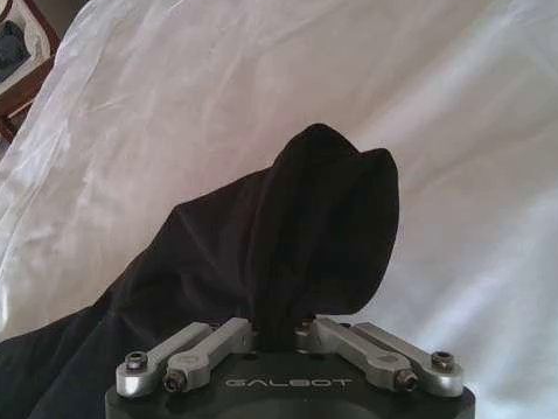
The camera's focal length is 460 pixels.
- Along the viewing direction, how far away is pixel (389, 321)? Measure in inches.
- Estimated at 10.9 in.
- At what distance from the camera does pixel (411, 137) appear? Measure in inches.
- 14.6 in or so.
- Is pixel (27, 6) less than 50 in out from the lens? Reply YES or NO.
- NO
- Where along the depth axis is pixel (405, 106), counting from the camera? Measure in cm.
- That's 39.5 cm.
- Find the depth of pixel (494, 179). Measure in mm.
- Around 303 mm.
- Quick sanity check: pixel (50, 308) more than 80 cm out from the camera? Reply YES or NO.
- NO
